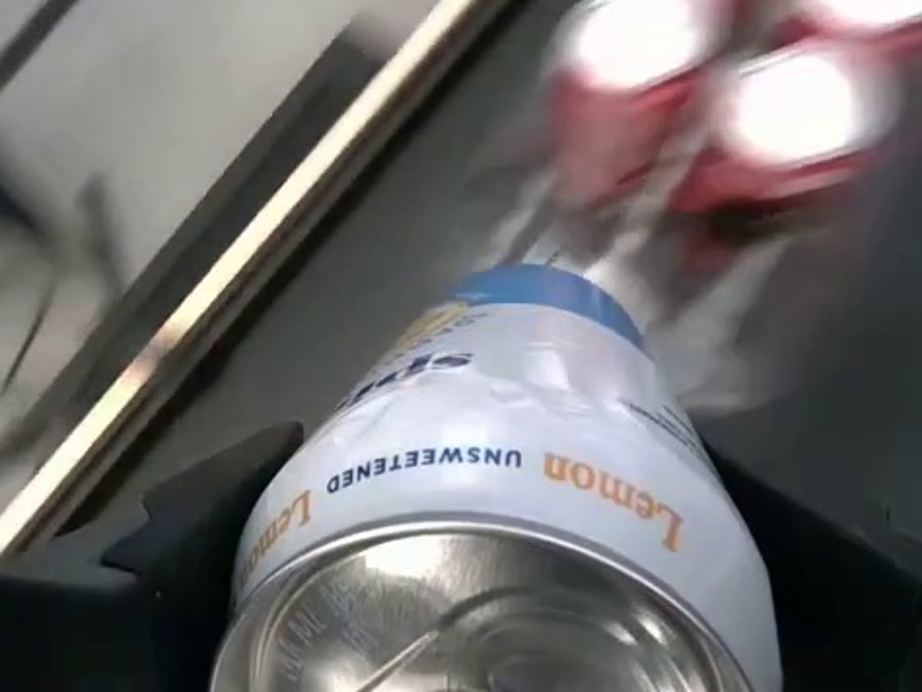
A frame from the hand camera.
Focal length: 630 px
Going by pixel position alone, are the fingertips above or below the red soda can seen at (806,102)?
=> Below.
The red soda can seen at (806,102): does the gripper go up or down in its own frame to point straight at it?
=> Up.
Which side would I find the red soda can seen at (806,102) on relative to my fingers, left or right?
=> Right.
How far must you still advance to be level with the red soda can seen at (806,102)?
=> 7.3 inches.
